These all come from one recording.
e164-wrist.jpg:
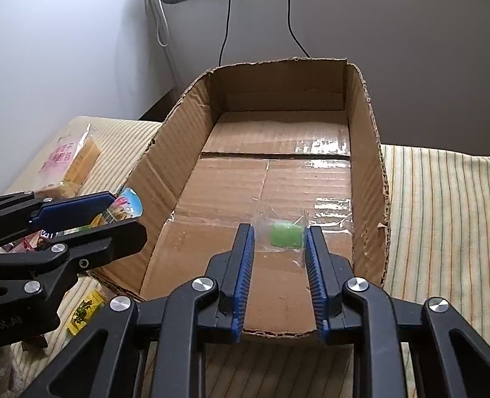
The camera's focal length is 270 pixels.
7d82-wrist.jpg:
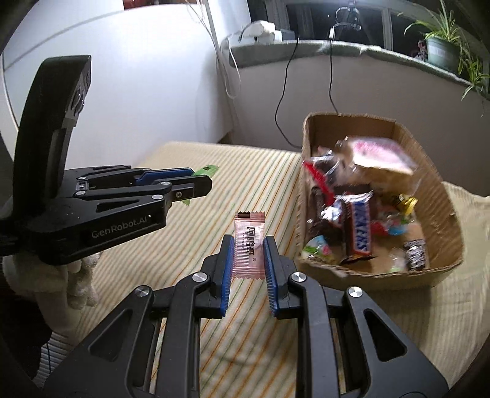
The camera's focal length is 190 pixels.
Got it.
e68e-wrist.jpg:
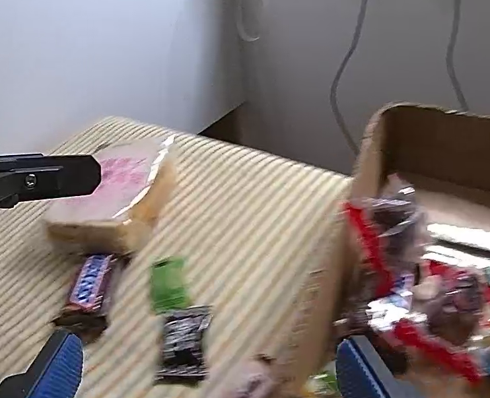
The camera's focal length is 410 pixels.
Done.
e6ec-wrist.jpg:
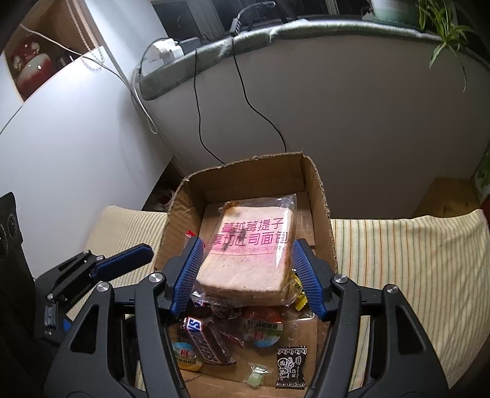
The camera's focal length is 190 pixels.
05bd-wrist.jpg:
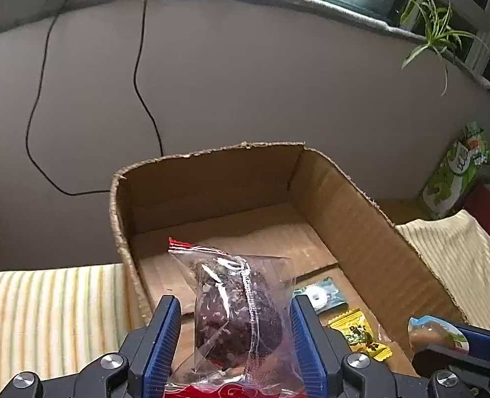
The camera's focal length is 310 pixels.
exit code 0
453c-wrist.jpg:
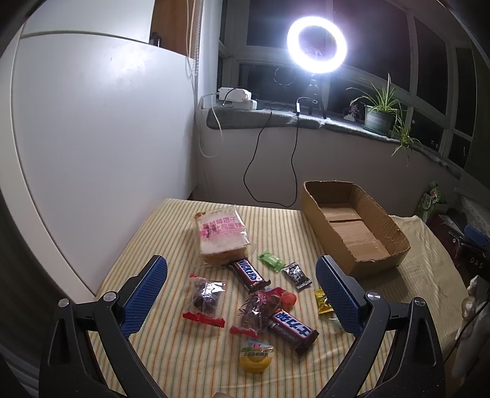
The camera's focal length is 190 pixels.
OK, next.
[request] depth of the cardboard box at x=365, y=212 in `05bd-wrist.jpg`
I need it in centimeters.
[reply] 22.4 cm
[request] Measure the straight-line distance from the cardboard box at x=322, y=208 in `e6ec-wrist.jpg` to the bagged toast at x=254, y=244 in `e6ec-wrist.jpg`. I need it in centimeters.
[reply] 7.2 cm
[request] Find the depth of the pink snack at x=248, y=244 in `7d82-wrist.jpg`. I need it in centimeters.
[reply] 12.4 cm
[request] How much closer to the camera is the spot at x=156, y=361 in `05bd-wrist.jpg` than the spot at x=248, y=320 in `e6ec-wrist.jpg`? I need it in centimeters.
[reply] 7.1 cm
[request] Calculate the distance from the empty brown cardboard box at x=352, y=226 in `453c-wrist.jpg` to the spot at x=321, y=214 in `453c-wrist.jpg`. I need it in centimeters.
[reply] 13.0 cm
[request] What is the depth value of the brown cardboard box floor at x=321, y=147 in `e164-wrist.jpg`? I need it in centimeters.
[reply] 24.9 cm
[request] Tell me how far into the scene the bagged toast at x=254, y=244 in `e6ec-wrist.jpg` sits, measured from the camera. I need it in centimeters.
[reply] 16.2 cm
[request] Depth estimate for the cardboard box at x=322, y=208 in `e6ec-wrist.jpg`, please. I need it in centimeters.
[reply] 16.8 cm
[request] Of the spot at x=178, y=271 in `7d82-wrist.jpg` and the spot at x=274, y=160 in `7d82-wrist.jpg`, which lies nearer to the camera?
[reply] the spot at x=178, y=271 in `7d82-wrist.jpg`
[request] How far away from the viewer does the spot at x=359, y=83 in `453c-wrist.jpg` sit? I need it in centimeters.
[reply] 102.1 cm
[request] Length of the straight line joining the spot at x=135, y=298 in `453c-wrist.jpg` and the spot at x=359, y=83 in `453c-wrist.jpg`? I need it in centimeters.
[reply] 166.8 cm
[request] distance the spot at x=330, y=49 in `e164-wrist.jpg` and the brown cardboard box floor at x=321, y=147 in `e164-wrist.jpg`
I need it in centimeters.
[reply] 32.7 cm
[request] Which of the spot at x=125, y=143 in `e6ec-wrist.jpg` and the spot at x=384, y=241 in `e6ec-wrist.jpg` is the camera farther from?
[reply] the spot at x=125, y=143 in `e6ec-wrist.jpg`
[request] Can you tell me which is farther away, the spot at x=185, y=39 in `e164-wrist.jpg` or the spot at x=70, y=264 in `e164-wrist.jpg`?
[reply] the spot at x=185, y=39 in `e164-wrist.jpg`
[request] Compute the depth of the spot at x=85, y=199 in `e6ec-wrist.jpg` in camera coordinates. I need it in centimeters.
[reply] 37.2 cm
